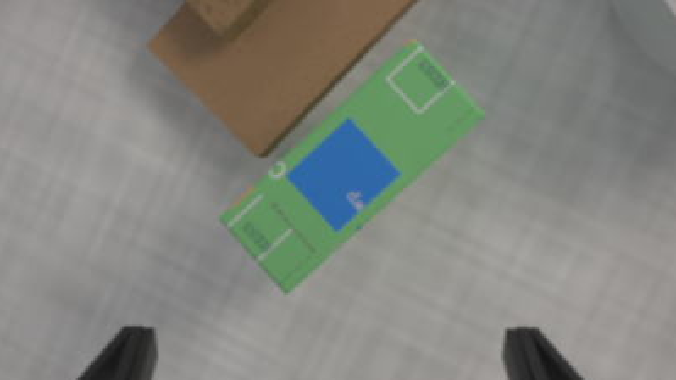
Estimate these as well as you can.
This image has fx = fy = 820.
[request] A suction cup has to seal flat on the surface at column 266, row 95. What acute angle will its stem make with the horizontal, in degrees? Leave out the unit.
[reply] 90
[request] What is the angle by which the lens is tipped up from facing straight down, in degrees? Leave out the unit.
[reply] 7
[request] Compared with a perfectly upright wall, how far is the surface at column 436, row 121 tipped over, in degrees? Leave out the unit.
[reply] 90
